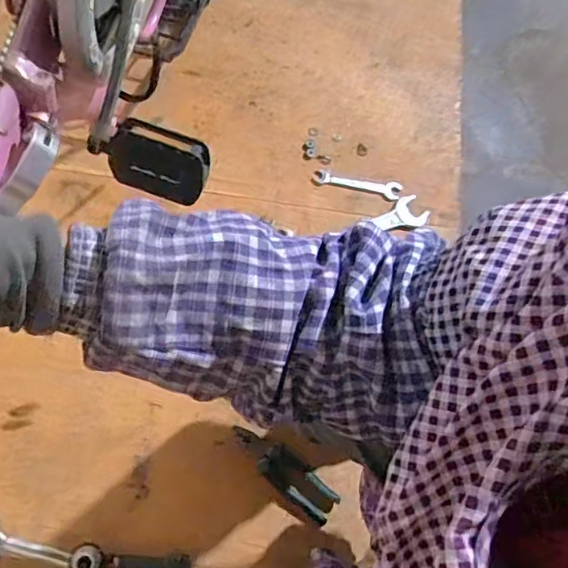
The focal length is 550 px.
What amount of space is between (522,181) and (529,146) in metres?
0.105

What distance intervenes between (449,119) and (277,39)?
14.58 inches

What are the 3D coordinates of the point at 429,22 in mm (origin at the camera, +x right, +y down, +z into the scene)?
(292, -525, 1112)

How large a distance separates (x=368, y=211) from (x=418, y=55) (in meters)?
0.352

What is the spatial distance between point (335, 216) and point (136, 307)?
0.734 metres

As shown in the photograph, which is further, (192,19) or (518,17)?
(518,17)

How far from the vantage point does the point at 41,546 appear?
76.0 cm

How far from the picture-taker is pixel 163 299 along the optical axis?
0.308 meters

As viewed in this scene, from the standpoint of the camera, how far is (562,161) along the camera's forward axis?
112.5 centimetres

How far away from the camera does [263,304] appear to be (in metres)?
0.320

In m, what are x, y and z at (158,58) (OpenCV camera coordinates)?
(-0.197, -0.356, 0.857)

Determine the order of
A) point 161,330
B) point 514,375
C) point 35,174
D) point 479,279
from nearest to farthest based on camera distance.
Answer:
1. point 514,375
2. point 479,279
3. point 161,330
4. point 35,174

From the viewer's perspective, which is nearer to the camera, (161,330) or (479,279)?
(479,279)

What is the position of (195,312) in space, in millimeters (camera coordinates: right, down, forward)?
(-51, 16, 319)

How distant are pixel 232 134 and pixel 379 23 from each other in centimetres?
39.3

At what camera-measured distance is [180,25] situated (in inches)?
38.48

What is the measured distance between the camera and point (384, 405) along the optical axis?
1.076 feet

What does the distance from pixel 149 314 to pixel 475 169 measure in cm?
91.3

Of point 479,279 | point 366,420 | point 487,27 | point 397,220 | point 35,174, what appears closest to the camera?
point 479,279

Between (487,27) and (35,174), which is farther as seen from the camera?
(487,27)

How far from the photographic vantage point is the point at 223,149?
0.977 metres

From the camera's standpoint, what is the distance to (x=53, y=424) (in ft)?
2.739

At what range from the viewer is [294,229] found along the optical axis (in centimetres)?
98.8
